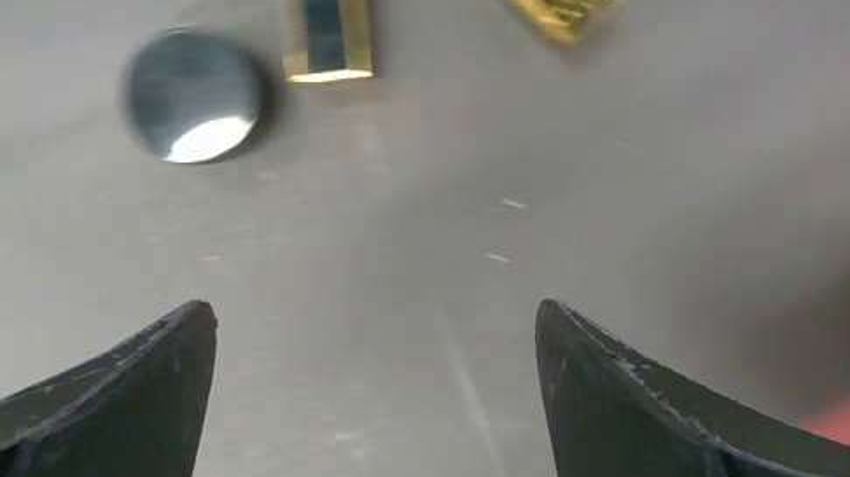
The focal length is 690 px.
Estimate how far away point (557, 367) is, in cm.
13.2
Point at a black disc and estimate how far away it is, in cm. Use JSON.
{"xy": [195, 96], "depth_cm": 22.5}
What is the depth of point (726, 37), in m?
0.241
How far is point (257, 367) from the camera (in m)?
0.271
